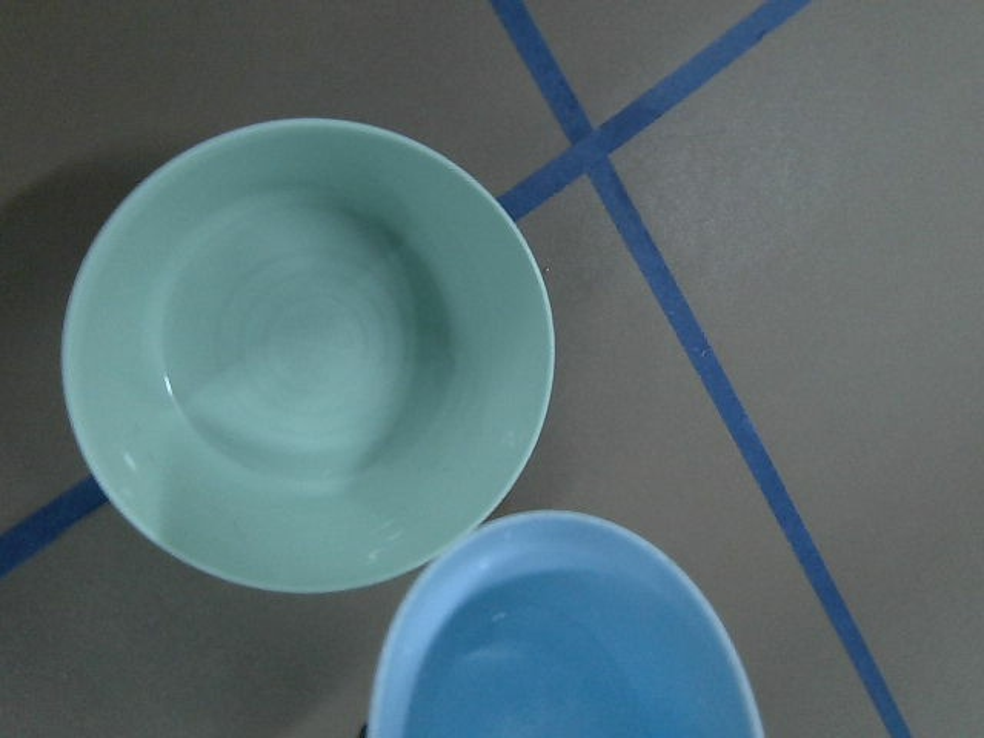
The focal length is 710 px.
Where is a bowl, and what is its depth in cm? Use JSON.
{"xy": [309, 339], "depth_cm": 21.2}
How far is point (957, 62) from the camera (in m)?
0.29
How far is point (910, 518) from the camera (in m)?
0.32
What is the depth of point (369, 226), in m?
0.21
